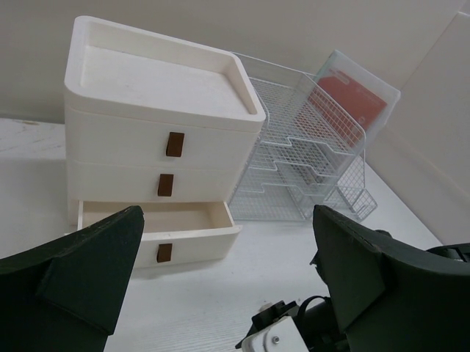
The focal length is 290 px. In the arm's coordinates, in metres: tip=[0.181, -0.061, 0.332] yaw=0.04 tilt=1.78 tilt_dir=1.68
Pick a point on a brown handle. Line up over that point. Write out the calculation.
Brown handle: pixel (177, 138)
Spot straight below the gripper: below the picture
Gap right in the picture: about -0.040 m
Gap up in the picture: about 0.234 m
Picture right, in the arm's axes = (cos(yaw), sin(yaw)) = (cos(0.04), sin(0.04)) = (0.999, 0.040)
Picture up, in the arm's axes = (-sin(yaw), cos(yaw)) = (-0.040, 0.999)
Move = gap right * picture right + gap up * picture up = -0.040 * (0.999, 0.040) + 0.234 * (-0.040, 0.999) = (-0.049, 0.232) m
Goal = tip + move = (0.181, -0.061) + (-0.049, 0.232) = (0.132, 0.171) m
Distance to move = sqrt((-0.049)^2 + 0.232^2) = 0.237 m
Lined up before moving (within 0.02 m)? 0.237 >= 0.02, so no
